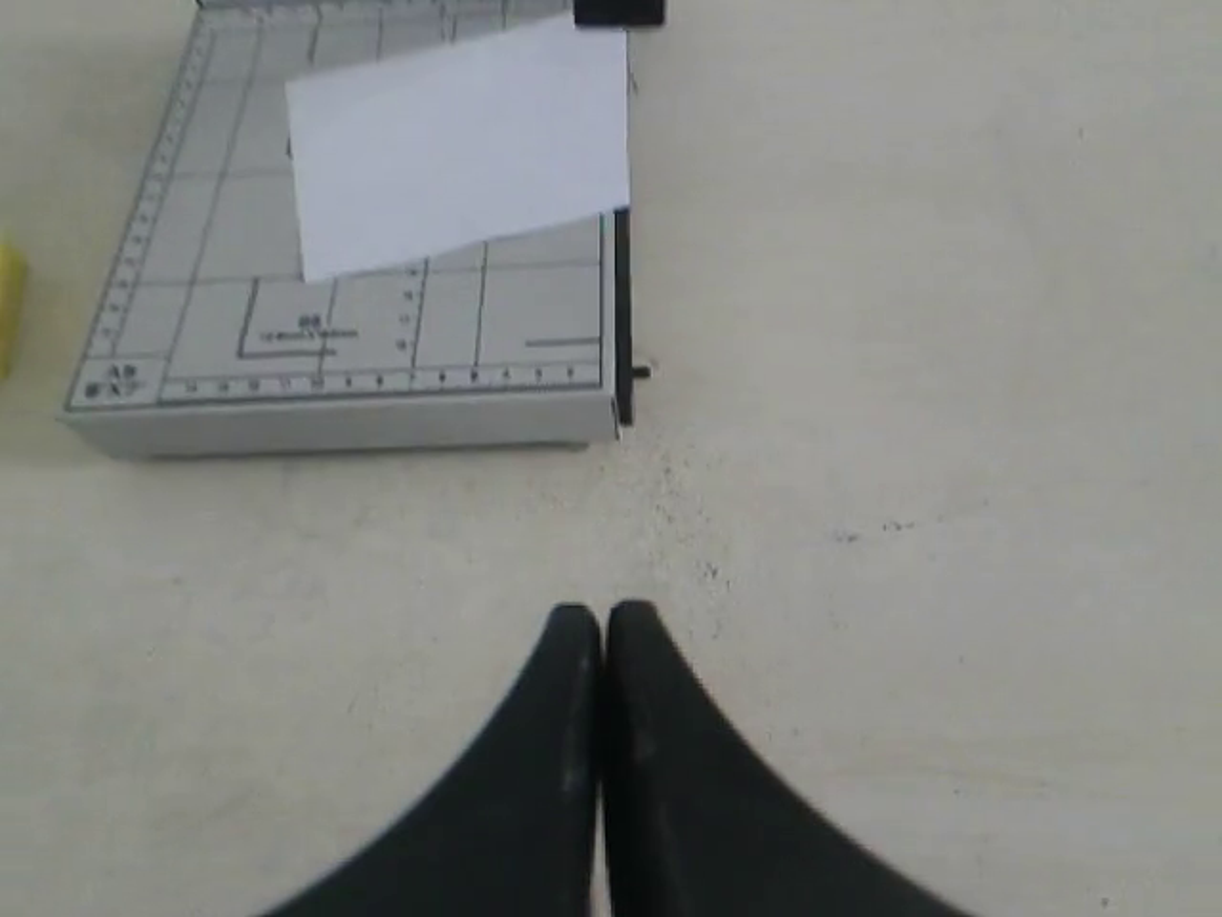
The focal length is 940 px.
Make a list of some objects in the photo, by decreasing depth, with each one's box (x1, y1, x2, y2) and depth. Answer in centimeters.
white paper sheet: [288, 15, 630, 283], 34.4 cm
gray paper cutter: [61, 0, 634, 457], 31.0 cm

